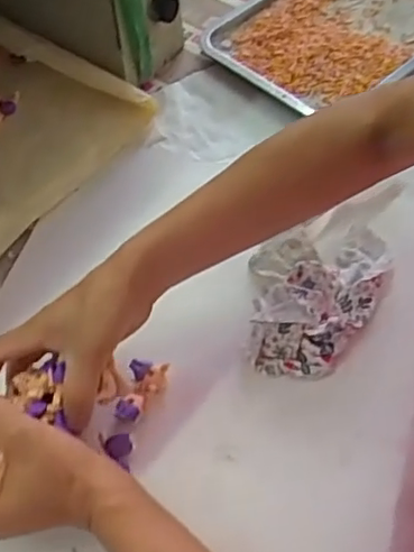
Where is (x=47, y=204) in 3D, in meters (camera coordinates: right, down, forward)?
(-0.153, -0.068, 0.660)

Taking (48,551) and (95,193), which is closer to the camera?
(48,551)

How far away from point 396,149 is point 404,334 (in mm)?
167

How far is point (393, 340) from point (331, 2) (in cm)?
43.8

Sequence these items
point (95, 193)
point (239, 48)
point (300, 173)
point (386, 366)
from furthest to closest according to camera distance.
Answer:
point (239, 48) > point (95, 193) > point (386, 366) > point (300, 173)

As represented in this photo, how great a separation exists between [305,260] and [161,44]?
33.2 centimetres

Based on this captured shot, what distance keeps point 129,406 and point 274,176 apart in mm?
205

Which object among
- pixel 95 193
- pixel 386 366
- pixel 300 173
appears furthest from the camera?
pixel 95 193

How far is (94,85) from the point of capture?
0.71 m

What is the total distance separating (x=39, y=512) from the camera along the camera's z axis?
44.7cm

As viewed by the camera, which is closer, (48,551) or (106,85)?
(48,551)

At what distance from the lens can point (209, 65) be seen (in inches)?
29.81

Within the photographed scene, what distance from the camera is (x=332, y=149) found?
48.5 cm

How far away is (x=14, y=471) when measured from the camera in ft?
1.43

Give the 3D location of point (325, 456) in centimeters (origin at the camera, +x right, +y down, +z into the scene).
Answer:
(8.7, 13.2, 53.1)

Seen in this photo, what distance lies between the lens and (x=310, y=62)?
732 mm

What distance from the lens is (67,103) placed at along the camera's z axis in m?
0.70

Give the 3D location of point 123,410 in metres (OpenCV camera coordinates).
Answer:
(-0.063, 0.101, 0.534)

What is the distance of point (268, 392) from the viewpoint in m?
0.55

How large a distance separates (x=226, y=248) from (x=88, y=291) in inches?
4.16

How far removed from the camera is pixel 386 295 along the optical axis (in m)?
0.59

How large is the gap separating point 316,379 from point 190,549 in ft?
0.57

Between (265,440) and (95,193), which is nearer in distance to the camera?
(265,440)
